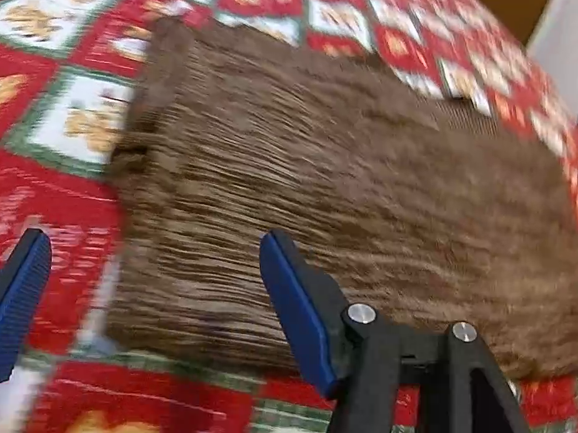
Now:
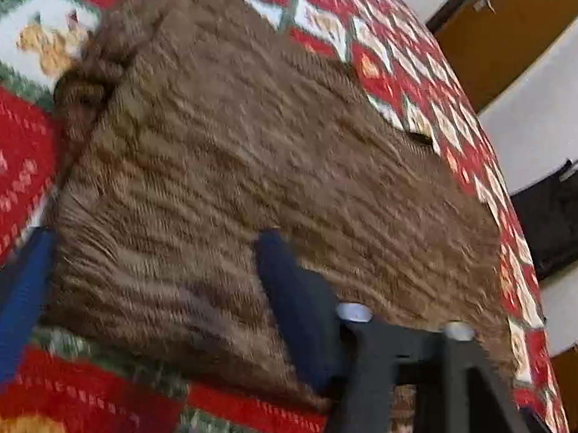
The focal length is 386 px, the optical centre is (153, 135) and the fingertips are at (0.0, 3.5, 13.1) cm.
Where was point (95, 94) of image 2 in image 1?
[136, 158]
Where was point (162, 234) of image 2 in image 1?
[213, 260]
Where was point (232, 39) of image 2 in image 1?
[247, 70]
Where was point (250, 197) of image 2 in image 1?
[286, 211]
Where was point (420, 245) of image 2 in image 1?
[475, 206]
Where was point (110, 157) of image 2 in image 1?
[159, 208]
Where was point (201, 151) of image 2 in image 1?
[234, 184]
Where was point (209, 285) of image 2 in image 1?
[262, 294]
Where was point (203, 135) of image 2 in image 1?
[233, 170]
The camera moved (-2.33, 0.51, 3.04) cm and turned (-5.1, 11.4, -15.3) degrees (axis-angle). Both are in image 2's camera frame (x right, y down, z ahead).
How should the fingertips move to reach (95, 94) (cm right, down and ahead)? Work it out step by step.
In image 1: (136, 158)
Lens distortion: small
Corrected for the turn = (136, 158) rotated by (5.1, -11.4, 15.3) degrees = (57, 108)
Parallax in x = 57 − 95 = -38 px
Pixels from centre = 57 − 153 = -96 px
Depth = (focal length × move right − pixels from centre × move ahead) ÷ parallax = (386 × (-2.33) − (-96) × 3.04) ÷ (-38) = (-899.38 − (-291.84)) ÷ (-38) = -607.54 ÷ (-38) = 16.0 cm
Right of the camera = (x − centre x) × depth ÷ focal length = (95 − 153) × 16.0 ÷ 386 = -2.4 cm
Down from the camera = (y − centre y) × depth ÷ focal length = (94 − 135) × 16.0 ÷ 386 = -1.7 cm
From the fingertips = (right, down, depth) − fingertips = (-2.4, -1.7, 16.0) − (0.0, 3.5, 13.1) = (-2.4, -5.2, 2.9) cm
Between the fingers? no
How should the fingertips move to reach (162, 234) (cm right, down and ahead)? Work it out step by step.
In image 1: (213, 260)
Lens distortion: small
Corrected for the turn = (213, 260) rotated by (5.1, -11.4, 15.3) degrees = (106, 224)
Parallax in x = 106 − 162 = -56 px
Pixels from centre = 106 − 153 = -47 px
Depth = (focal length × move right − pixels from centre × move ahead) ÷ parallax = (386 × (-2.33) − (-47) × 3.04) ÷ (-56) = (-899.38 − (-142.88)) ÷ (-56) = -756.5 ÷ (-56) = 13.5 cm
Right of the camera = (x − centre x) × depth ÷ focal length = (162 − 153) × 13.5 ÷ 386 = 0.3 cm
Down from the camera = (y − centre y) × depth ÷ focal length = (234 − 135) × 13.5 ÷ 386 = 3.5 cm
From the fingertips = (right, down, depth) − fingertips = (0.3, 3.5, 13.5) − (0.0, 3.5, 13.1) = (0.3, 0.0, 0.4) cm
Between the fingers? yes
